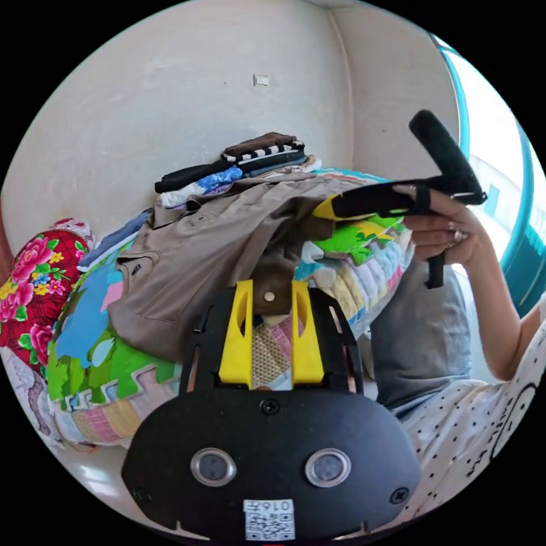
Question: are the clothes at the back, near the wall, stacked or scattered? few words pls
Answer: stacked in a pile

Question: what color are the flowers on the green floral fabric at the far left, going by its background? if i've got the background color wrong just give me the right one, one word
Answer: red

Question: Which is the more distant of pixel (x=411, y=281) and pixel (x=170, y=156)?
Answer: pixel (x=170, y=156)

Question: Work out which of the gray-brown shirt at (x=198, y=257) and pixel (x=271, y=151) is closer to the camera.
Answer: gray-brown shirt at (x=198, y=257)

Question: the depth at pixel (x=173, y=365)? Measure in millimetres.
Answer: 139

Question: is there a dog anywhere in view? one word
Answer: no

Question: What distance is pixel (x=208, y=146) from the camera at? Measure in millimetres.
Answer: 710

